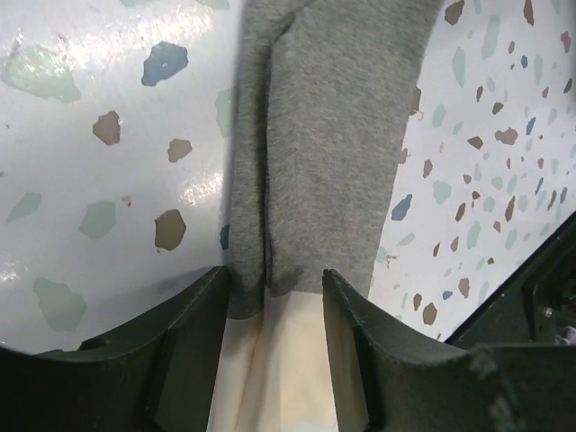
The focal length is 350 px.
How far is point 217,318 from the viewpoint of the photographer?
0.126 m

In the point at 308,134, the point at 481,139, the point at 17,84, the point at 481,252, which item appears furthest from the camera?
the point at 481,252

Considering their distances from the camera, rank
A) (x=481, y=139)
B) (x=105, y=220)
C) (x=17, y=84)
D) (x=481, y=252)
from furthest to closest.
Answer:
1. (x=481, y=252)
2. (x=481, y=139)
3. (x=105, y=220)
4. (x=17, y=84)

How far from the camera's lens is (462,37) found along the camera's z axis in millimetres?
204

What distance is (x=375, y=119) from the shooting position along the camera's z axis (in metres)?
0.170

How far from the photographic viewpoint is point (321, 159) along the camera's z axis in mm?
159

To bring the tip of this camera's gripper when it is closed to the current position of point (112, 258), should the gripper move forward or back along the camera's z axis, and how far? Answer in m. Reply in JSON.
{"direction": "back", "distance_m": 0.021}

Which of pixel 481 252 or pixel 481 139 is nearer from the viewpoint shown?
pixel 481 139

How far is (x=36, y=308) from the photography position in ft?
0.385

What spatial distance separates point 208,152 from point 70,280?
6.7 cm

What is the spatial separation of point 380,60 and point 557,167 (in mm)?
244

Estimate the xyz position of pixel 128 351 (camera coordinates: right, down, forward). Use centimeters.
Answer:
(-3.1, 2.5, 6.5)

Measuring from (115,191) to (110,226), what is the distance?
0.013 meters

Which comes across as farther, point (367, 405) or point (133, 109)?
point (133, 109)

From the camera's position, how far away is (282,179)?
0.147 meters

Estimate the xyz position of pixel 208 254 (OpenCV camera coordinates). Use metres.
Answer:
(-0.036, 0.015, 0.147)

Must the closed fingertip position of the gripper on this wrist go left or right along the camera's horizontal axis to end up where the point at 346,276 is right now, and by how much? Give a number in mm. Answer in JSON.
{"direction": "right", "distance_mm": 35}

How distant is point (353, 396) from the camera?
0.082 metres

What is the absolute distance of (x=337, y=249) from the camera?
0.571 feet

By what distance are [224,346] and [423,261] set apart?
0.140 metres

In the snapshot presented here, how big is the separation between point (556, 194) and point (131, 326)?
1.208ft

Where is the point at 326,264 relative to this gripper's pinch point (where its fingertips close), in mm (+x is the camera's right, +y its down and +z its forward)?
(24, -2, 24)

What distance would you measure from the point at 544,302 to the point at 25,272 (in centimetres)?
38.9

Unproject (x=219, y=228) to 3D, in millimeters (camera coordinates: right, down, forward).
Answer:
(-31, 4, 147)

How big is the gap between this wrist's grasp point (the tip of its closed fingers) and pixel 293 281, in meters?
0.019

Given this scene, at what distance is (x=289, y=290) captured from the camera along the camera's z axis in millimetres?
164
